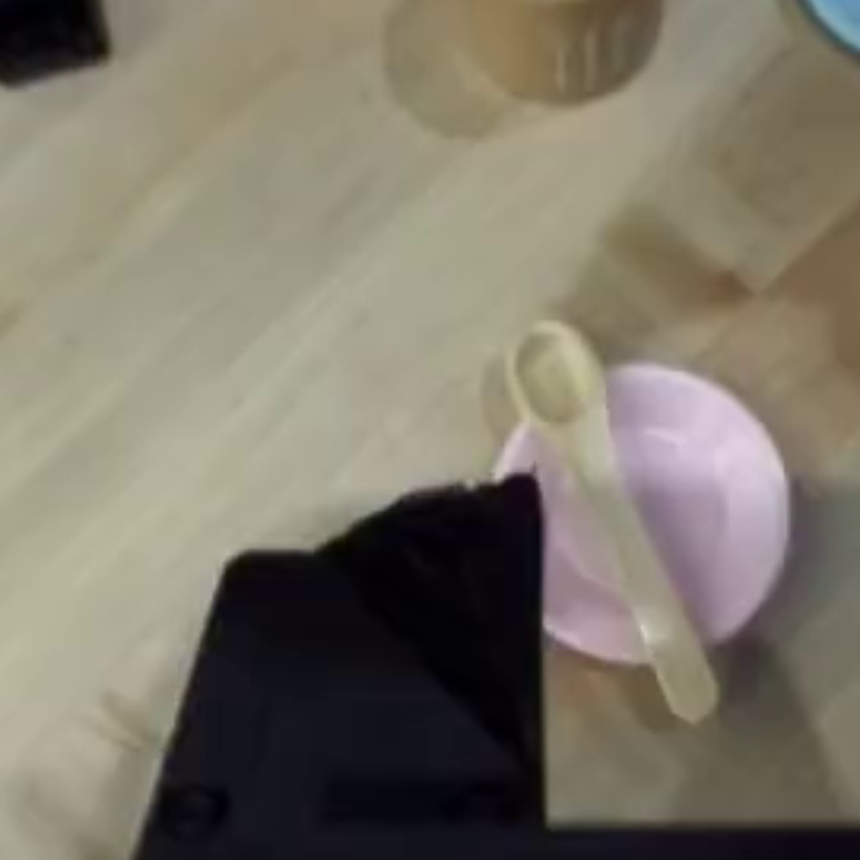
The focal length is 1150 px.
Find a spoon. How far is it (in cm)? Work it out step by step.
Position in the image: (550, 363)
Endpoints: (530, 328), (716, 700)
Apparent size = √((716 - 530)² + (700 - 328)²) = 416 px
True size ≈ 10.8 cm
Distance from the camera = focal length · true size / apparent size = 1150 · 10.8 / 416 = 29.9 cm
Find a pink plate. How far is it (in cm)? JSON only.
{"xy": [699, 458], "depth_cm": 31.3}
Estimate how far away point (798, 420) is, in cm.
32.1
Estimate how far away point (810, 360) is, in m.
0.325
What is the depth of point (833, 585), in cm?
31.1
